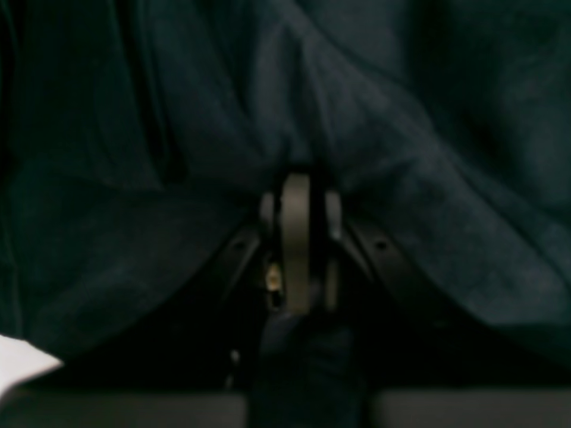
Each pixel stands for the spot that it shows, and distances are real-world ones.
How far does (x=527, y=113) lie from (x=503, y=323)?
6.8 cm

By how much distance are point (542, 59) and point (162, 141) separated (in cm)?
12.1

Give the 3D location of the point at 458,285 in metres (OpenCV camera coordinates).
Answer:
(0.058, 0.024, 0.104)

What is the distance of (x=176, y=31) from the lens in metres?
0.105

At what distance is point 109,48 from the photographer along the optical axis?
0.362ft

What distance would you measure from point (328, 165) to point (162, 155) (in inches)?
2.24

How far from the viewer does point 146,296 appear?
0.407ft

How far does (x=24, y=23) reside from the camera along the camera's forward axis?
116 millimetres

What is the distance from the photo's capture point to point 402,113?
0.327 feet

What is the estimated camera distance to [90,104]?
0.381 ft

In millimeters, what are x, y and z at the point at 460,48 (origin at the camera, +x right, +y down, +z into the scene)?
(53, -50, 95)

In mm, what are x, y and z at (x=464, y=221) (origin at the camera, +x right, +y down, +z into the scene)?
(58, 2, 101)

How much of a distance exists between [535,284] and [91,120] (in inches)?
6.28

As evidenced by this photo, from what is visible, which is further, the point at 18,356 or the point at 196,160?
the point at 18,356

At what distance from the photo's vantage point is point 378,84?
0.328 feet

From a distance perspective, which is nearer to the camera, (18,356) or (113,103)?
(113,103)

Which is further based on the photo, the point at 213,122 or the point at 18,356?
the point at 18,356

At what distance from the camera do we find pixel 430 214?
102 millimetres

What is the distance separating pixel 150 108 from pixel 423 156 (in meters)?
0.090

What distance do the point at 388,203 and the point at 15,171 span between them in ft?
0.445

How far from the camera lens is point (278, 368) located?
4.41 inches
